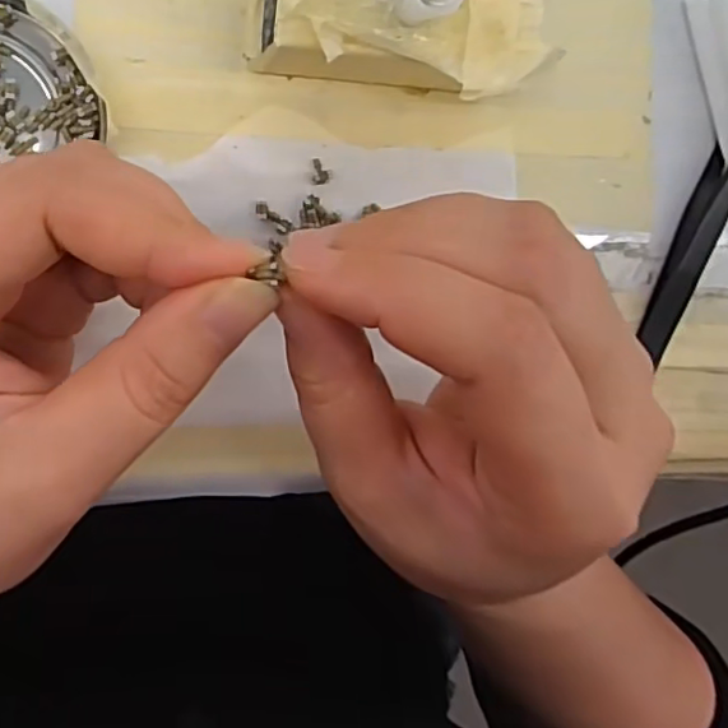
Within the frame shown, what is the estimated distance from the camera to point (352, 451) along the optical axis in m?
0.170

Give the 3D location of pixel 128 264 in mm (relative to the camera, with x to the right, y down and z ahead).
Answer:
(-45, -19, 132)

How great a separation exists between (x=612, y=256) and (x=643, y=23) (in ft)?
0.268

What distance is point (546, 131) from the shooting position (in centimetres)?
24.8

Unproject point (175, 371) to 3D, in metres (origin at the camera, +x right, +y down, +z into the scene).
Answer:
(-0.037, 0.000, 0.140)

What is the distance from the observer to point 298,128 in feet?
0.720

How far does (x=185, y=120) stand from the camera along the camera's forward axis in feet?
0.680

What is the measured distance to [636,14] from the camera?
25.2cm

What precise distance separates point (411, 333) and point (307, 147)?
0.109 m

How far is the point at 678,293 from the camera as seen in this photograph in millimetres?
266

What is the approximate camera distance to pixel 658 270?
269 mm

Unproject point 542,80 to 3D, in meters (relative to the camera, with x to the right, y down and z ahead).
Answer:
(0.059, -0.097, 0.245)

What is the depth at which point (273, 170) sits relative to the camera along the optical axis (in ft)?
0.718

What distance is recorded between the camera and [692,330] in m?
0.273
